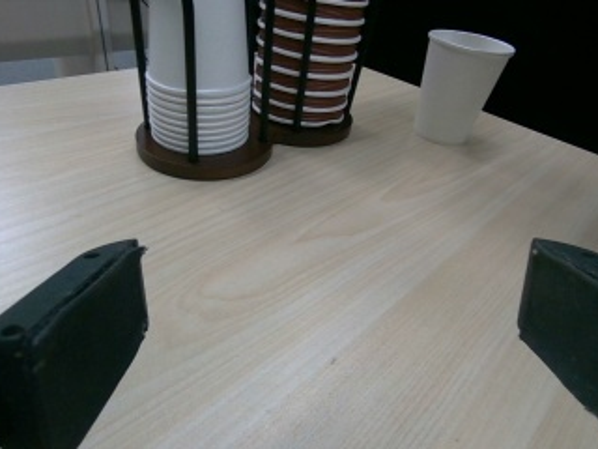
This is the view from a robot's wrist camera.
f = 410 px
Question: Determine whether the single white paper cup is wider than 4.4 centimetres.
Answer: yes

Question: Before I go further, how long is the single white paper cup?
Answer: Along its longest axis, the single white paper cup measures 10.4 centimetres.

Question: The single white paper cup — depth?
Answer: The range from the camera to the single white paper cup is 35.4 centimetres.

